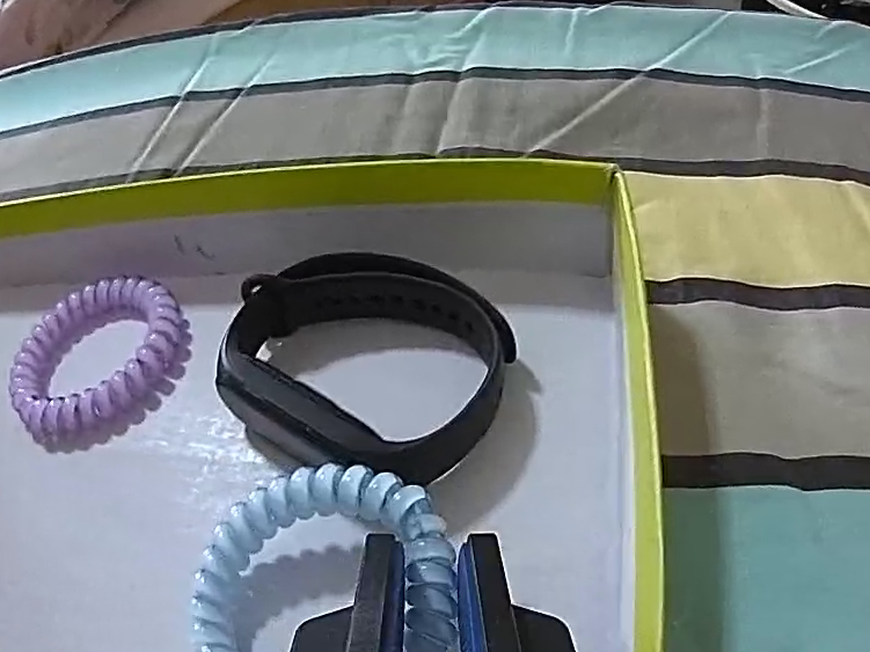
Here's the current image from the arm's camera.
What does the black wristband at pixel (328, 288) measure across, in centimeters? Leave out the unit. 6.3
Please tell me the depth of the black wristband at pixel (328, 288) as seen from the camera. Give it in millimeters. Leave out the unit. 165
